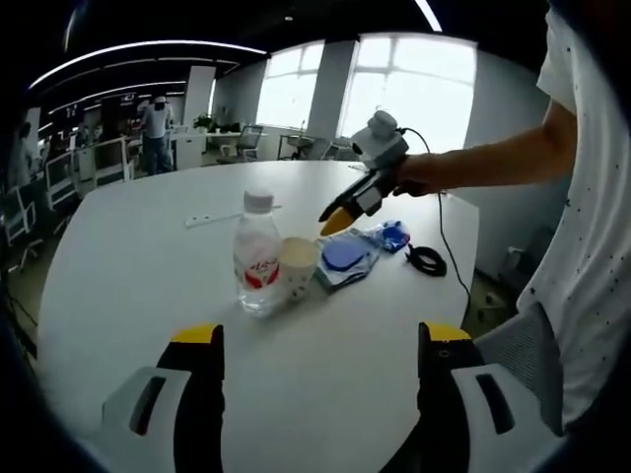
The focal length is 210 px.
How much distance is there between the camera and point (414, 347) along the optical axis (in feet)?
0.86

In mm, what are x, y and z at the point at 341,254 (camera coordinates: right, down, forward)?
(43, 41, 431)

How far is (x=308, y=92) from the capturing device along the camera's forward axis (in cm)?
292.9

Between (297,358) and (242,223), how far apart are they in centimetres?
17.8

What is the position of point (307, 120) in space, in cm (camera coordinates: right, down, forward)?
(-23.0, -186.8, 303.3)

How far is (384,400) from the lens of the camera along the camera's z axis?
0.18 metres

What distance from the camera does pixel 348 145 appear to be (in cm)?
269.5

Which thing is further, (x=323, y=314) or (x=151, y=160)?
(x=151, y=160)

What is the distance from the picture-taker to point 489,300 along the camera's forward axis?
1.56 meters

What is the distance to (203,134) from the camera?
8.657ft

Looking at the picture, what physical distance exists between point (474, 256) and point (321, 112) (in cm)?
299.1

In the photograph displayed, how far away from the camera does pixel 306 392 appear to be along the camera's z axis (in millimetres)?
187

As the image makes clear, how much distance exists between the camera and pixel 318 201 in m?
0.72

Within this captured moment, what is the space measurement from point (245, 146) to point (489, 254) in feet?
11.51

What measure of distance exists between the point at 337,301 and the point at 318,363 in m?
0.12

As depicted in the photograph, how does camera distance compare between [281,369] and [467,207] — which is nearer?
[281,369]

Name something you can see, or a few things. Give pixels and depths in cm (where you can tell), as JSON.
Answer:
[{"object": "paper cup", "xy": [298, 266], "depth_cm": 26.3}, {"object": "coiled black cable", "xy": [426, 259]}, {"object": "clear water bottle", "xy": [256, 251]}, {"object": "white round table", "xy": [148, 286], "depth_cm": 25.2}]

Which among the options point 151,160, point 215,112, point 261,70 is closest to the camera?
point 151,160
